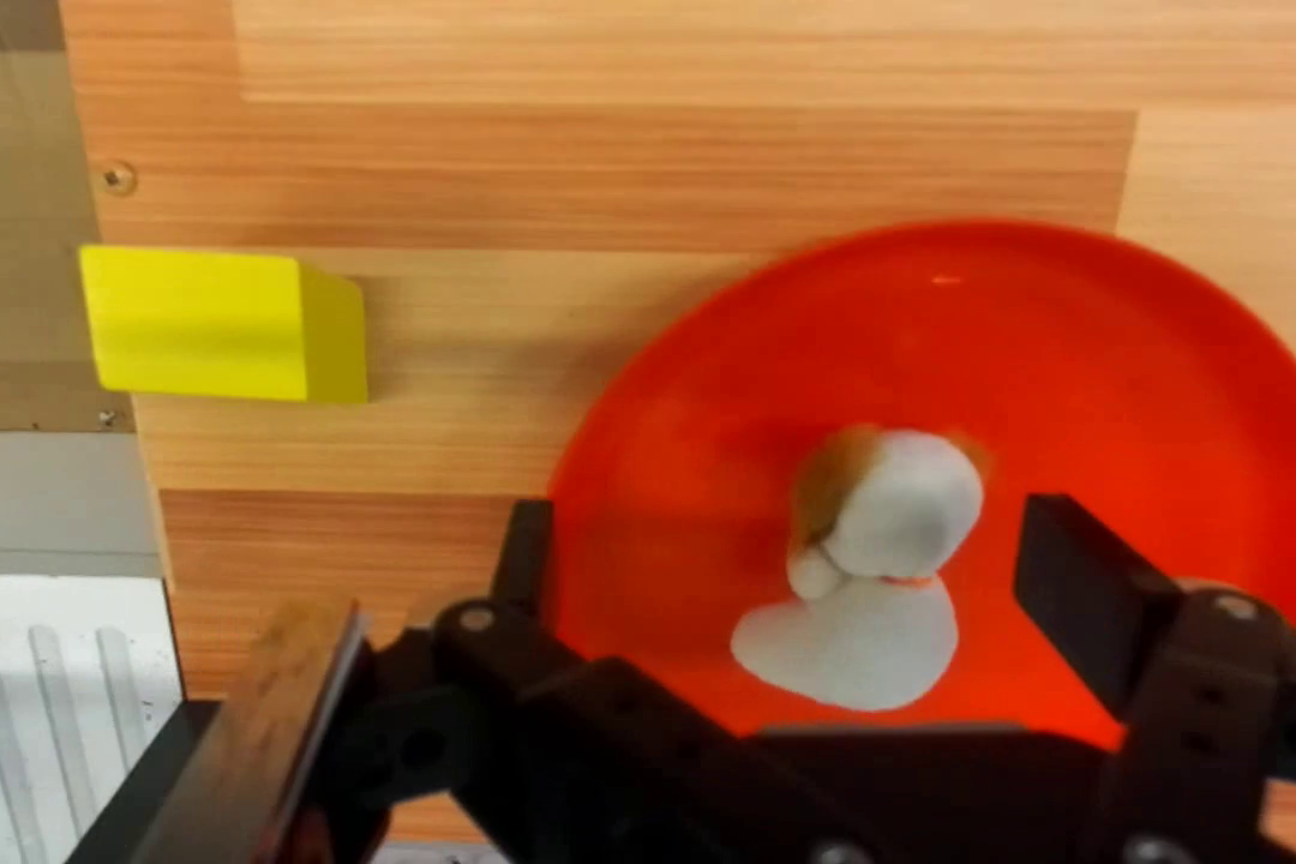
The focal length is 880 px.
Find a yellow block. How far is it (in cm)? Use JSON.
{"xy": [217, 325], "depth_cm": 18.1}
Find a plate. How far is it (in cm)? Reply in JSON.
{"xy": [1137, 383], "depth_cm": 20.5}
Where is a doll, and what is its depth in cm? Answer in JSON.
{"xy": [873, 599], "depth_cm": 19.6}
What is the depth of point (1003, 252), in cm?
19.3
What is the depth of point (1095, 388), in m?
0.207
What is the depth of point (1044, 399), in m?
0.210
